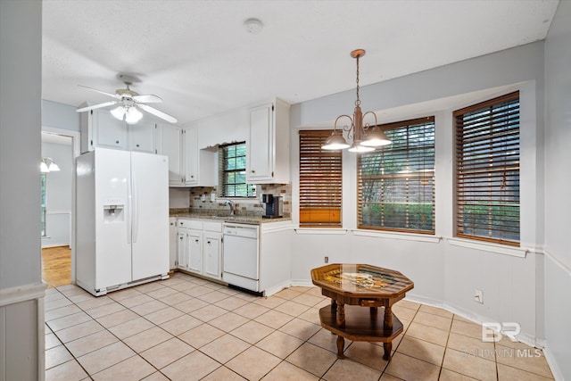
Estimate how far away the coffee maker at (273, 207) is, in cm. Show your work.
Endpoints: (272, 194), (272, 218)
True size ≈ 33.7 cm
Size in pixels = 218 − 194 = 24 px
Focal length ≈ 270 px
Distance from the camera = focal length × true size ÷ size in pixels = 270 × 33.7 ÷ 24 = 379.1 cm
